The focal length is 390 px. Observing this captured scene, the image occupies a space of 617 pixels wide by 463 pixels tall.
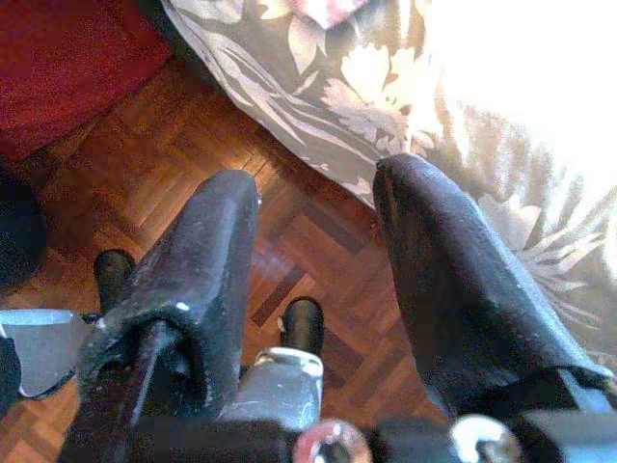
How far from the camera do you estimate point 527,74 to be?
0.244 m

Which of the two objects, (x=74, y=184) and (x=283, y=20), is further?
(x=74, y=184)

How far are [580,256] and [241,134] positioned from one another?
54.0 cm

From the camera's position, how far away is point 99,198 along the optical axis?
677 mm

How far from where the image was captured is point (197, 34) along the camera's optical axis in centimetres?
36.4

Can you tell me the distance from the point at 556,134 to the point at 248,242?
0.253 metres

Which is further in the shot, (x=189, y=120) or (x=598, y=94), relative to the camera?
(x=189, y=120)

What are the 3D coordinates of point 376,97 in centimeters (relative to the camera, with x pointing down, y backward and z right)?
(-9.5, -27.7, 5.3)

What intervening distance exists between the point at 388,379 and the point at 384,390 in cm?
2.1

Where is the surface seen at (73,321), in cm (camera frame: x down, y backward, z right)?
(9.4, -38.6, -23.4)

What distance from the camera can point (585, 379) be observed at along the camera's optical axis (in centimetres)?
5.8

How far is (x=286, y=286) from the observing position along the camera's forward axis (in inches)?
27.10

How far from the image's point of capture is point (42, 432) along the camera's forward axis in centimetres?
67.7

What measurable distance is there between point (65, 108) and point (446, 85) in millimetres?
604

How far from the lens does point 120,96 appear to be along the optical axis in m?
0.665

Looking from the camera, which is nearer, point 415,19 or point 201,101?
point 415,19

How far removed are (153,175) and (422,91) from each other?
0.543m

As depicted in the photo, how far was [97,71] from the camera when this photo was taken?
585mm

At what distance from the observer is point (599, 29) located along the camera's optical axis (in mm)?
235

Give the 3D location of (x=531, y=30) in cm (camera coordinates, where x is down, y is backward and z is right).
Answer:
(-12.6, -23.9, 14.5)

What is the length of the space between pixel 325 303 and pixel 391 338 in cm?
13.6

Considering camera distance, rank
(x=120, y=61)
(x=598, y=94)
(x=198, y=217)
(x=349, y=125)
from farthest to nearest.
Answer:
(x=120, y=61), (x=349, y=125), (x=598, y=94), (x=198, y=217)

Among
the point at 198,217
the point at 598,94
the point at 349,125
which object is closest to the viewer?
the point at 198,217
